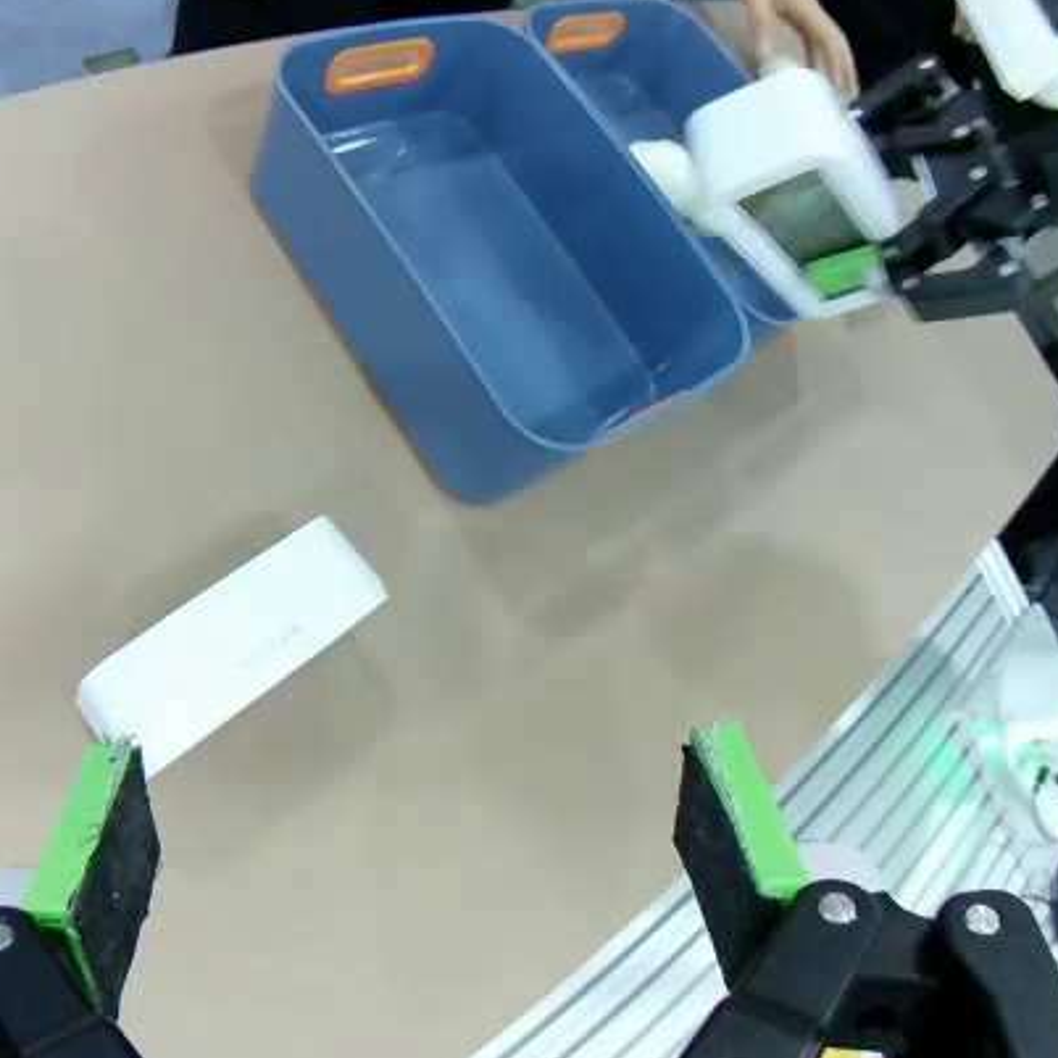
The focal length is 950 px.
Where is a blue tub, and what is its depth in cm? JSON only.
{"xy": [514, 290], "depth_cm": 60.1}
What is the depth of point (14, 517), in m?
0.434
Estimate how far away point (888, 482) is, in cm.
69.4
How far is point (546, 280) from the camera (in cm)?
61.5
